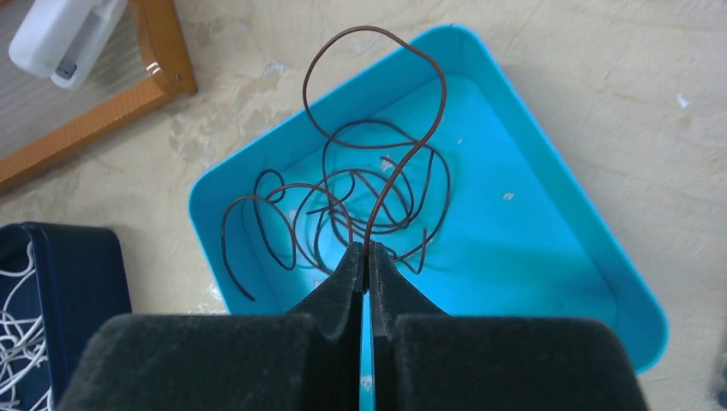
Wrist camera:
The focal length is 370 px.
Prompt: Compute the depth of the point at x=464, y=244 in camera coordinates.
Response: ~8.9 in

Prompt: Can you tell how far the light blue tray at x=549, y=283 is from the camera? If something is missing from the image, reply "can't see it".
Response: ~8.4 in

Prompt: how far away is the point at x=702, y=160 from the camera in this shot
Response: ~8.0 in

